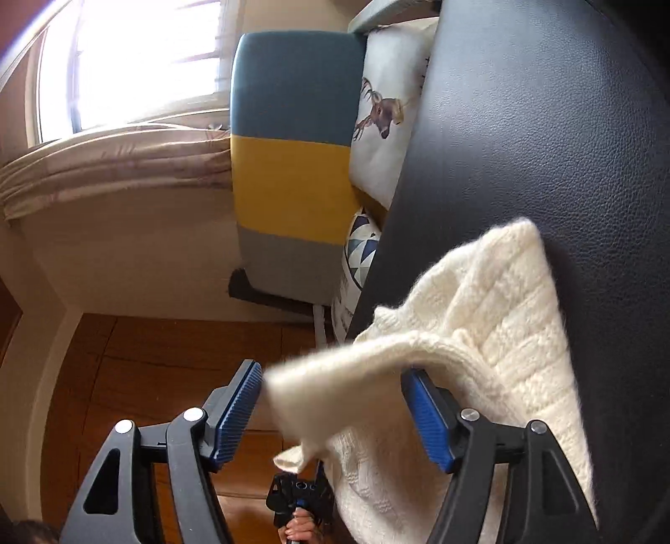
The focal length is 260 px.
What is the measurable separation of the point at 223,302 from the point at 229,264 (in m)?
0.319

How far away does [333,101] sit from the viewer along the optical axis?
58.9cm

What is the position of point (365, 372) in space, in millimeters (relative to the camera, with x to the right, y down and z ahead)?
(16, 37, 114)

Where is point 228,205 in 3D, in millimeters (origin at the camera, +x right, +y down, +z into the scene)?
(-476, -402, 1094)

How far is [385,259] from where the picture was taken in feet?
1.058

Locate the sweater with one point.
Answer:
(503, 318)

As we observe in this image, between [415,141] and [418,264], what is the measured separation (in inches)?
5.08

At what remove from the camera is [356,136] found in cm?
56.8

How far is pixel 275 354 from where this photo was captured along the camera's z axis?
5.141ft

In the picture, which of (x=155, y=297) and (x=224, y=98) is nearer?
(x=224, y=98)

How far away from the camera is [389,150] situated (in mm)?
490

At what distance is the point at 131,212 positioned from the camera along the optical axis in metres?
0.977

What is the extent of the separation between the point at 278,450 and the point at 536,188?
1.472 m

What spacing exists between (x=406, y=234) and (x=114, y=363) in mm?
1919

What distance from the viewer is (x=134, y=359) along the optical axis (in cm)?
131.5

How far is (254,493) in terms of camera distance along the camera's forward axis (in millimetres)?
995

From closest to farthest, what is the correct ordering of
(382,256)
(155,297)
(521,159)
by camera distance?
(521,159)
(382,256)
(155,297)

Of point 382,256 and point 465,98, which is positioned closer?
point 465,98
